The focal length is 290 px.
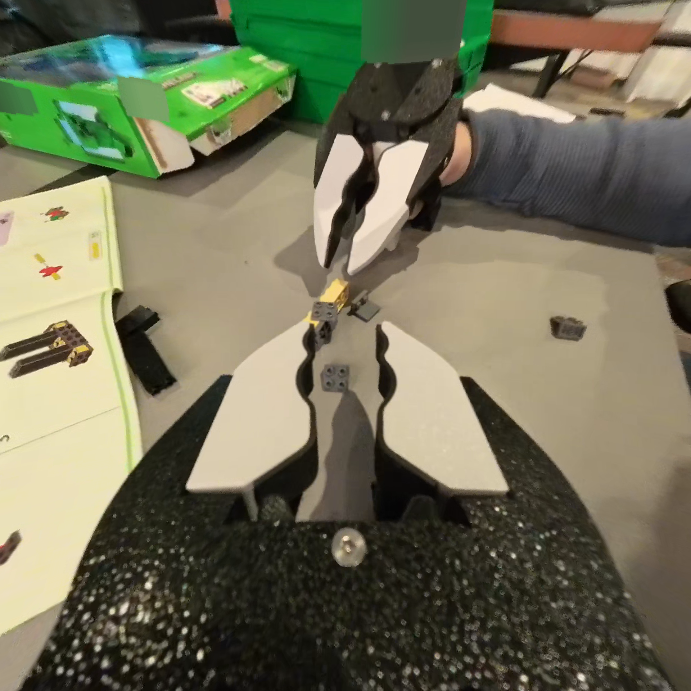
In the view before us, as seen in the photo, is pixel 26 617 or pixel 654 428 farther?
pixel 654 428

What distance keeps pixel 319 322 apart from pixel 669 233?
12.13 inches

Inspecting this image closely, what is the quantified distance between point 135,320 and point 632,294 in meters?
0.373

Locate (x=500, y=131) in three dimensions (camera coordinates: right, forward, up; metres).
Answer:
(0.130, 0.245, 0.180)

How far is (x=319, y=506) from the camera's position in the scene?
5.70 inches

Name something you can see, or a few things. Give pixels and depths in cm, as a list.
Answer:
- loose grey plate (335, 377): 18.0 cm

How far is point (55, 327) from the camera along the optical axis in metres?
0.189

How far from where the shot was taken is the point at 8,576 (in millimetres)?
128

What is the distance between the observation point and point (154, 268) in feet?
0.812

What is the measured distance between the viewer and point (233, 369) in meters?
0.190

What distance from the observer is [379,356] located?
4.86 inches

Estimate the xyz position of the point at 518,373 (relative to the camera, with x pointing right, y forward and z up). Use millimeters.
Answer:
(112, 187, -18)

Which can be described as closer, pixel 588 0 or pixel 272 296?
pixel 272 296

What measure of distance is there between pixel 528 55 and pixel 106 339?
0.711m

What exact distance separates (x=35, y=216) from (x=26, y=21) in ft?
12.569

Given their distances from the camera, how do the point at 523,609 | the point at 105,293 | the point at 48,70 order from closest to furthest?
the point at 523,609, the point at 105,293, the point at 48,70

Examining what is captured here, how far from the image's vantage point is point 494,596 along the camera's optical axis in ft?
0.145

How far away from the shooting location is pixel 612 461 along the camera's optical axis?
0.155 m
